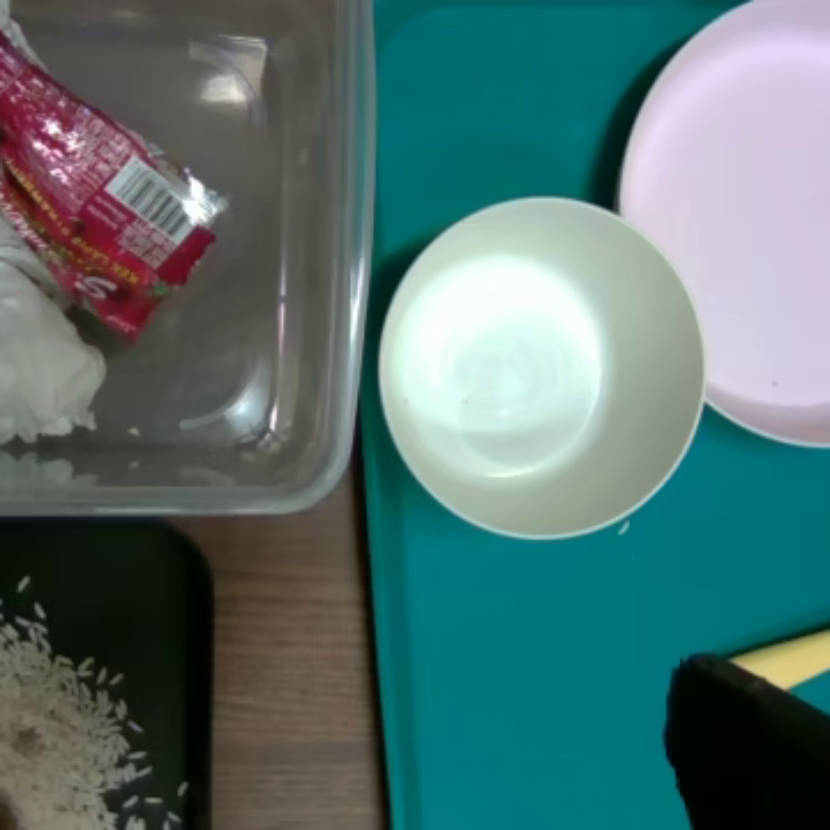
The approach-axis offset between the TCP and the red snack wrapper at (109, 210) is 19.6cm.
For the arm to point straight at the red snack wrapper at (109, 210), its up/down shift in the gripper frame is 2.2cm up.
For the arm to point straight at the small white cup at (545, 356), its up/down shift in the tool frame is 4.0cm down.
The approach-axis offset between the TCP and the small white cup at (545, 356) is 21.5cm.
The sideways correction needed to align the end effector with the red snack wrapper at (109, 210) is 7.1cm to the left.
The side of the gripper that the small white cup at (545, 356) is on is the right.
